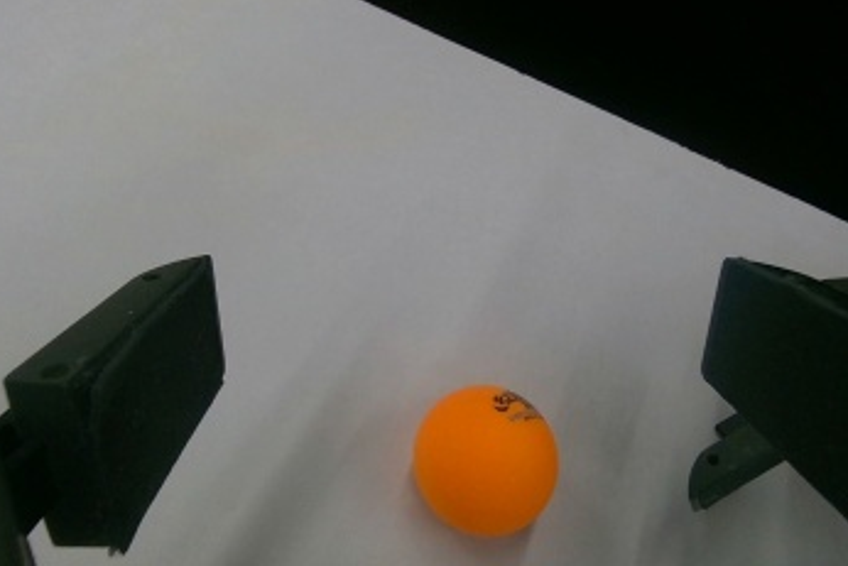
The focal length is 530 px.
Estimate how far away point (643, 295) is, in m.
0.221
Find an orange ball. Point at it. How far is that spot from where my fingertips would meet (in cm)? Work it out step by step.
Where the fingertips would meet: pixel (455, 302), depth ≈ 11.2 cm
Orange ball: pixel (484, 442), depth ≈ 13.4 cm
Ahead = object depth - fingertip depth = 13.4 - 11.2 = 2.2 cm
Right of the fingertips ≈ 0.9 cm
Down from the fingertips ≈ 3.7 cm
Distance = √(ahead² + right² + down²) = √(2.2² + 0.9² + 3.7²) = 4.4 cm
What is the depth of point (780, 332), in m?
0.084
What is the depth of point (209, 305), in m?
0.093
